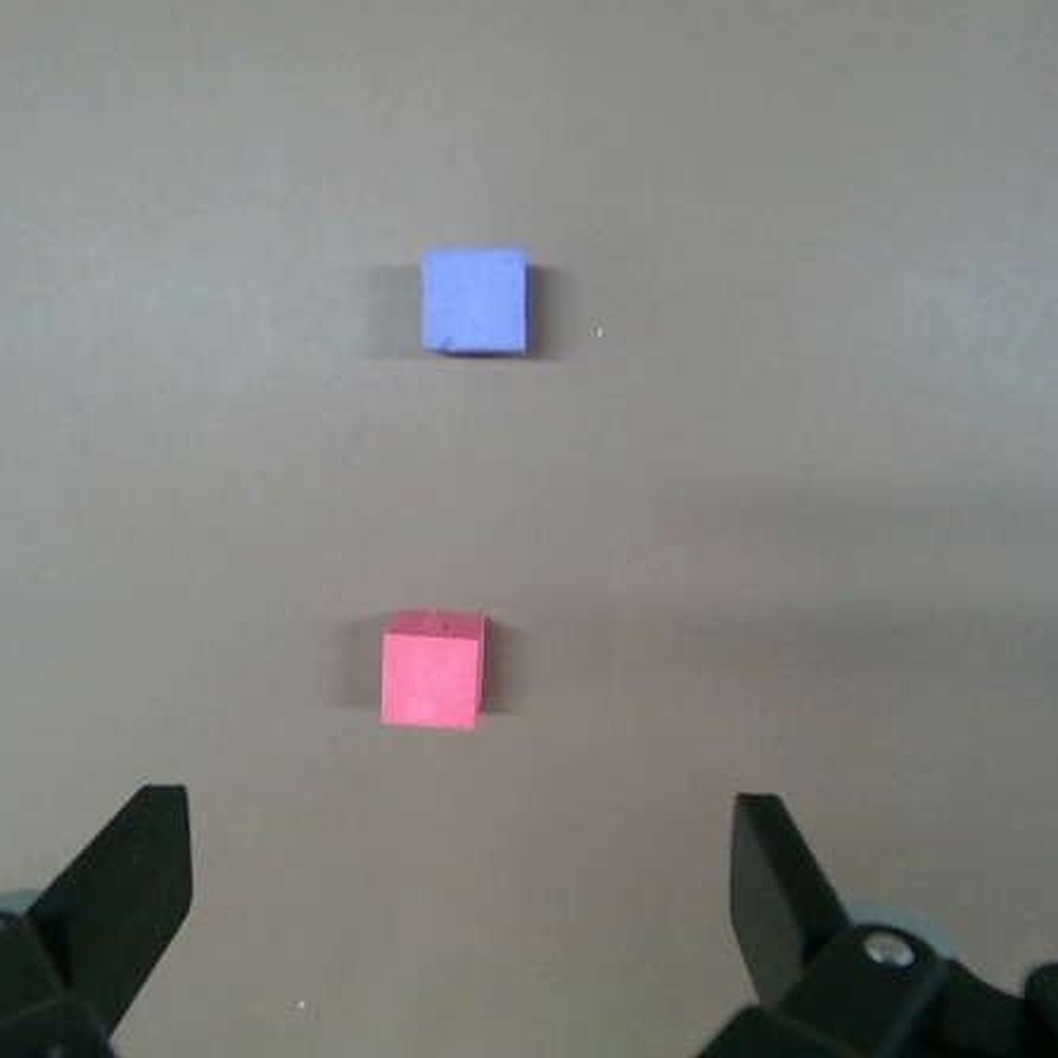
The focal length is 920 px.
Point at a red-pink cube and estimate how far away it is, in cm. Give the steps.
Pixel: (435, 648)
Edges: (428, 727), (436, 613)
Size in the image = √((436 - 428)² + (727 - 613)²) = 114 px
True size ≈ 7.5 cm
Distance = focal length × true size / size in the image = 920 × 7.5 / 114 = 60.5 cm
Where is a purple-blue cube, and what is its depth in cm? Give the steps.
Pixel: (473, 285)
Edges: (474, 250), (474, 352)
Size in the image = 352 - 250 = 102 px
True size ≈ 6.0 cm
Distance = focal length × true size / size in the image = 920 × 6.0 / 102 = 54.1 cm
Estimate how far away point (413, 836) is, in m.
0.653
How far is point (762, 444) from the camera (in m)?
0.614
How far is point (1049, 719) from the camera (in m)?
0.630
